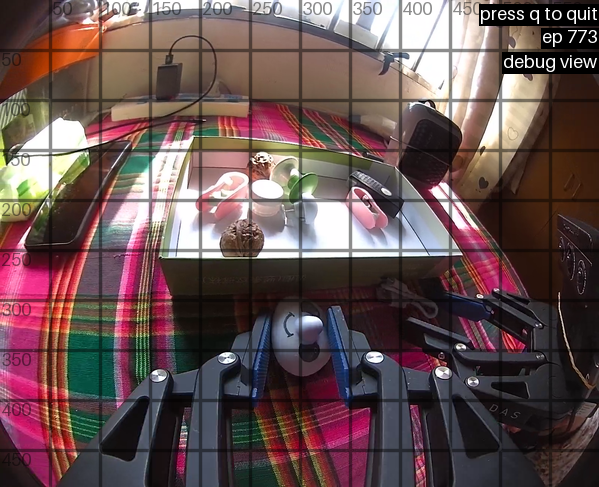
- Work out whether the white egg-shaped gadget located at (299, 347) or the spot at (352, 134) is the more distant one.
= spot at (352, 134)
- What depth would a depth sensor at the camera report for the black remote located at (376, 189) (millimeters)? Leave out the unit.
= 231
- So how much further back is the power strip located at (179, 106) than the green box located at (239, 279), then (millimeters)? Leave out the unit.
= 162
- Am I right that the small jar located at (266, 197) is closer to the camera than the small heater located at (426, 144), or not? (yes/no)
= Yes
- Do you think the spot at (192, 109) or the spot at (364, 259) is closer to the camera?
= spot at (364, 259)
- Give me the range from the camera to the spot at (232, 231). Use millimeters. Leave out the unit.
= 136
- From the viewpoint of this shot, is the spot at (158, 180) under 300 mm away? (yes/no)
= Yes
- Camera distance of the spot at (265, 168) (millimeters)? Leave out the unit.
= 192
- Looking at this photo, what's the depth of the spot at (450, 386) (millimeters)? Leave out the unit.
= 56
